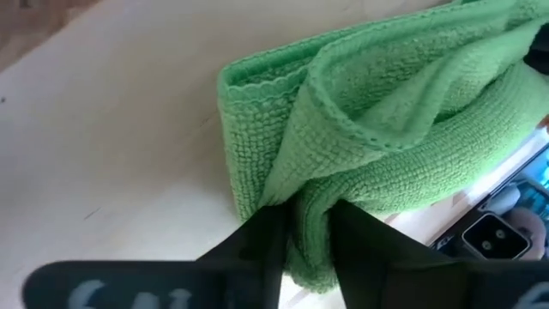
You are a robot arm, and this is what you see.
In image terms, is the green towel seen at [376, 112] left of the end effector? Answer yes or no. no
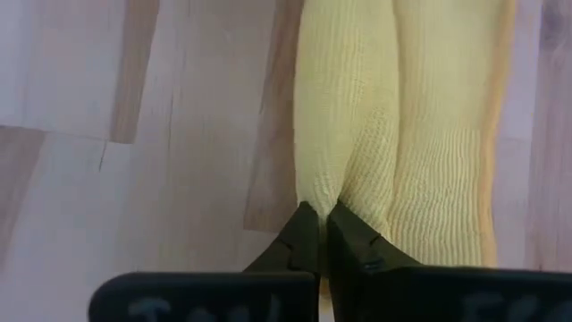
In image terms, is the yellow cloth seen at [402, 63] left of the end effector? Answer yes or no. no
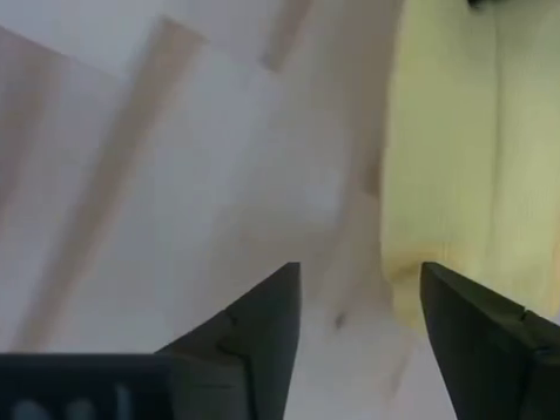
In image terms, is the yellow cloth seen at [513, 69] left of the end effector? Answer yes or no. no
